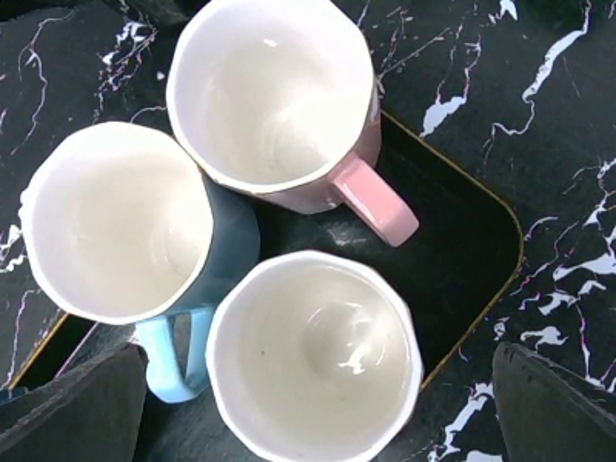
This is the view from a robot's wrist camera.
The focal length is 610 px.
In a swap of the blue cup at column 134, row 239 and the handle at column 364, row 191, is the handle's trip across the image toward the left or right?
Left
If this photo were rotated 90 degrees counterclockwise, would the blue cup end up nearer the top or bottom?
Bottom
